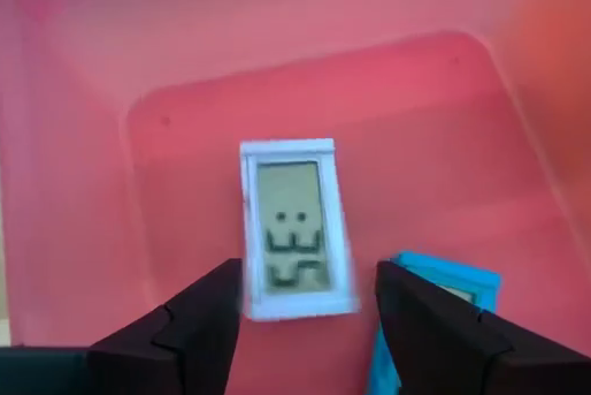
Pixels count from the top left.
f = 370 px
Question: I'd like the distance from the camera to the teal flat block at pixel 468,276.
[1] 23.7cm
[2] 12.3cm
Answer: 2

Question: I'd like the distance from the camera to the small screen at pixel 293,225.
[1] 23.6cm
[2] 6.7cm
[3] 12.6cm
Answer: 3

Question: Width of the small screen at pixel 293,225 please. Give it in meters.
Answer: 0.021m.

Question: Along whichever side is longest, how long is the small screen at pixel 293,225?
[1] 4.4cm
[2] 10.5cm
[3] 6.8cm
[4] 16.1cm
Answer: 1

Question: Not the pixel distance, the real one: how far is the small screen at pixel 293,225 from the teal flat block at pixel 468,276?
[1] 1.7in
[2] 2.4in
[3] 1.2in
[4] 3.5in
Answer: 2

